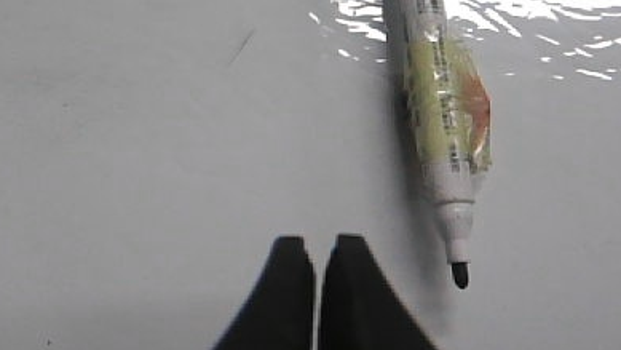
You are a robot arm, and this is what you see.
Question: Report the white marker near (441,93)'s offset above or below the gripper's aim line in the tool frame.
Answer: down by 27 mm

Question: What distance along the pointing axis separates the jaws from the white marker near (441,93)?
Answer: 143 mm

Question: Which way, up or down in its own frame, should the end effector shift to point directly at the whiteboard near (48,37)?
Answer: down

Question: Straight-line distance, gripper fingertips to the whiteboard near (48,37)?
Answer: 209 mm

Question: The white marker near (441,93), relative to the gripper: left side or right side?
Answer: right

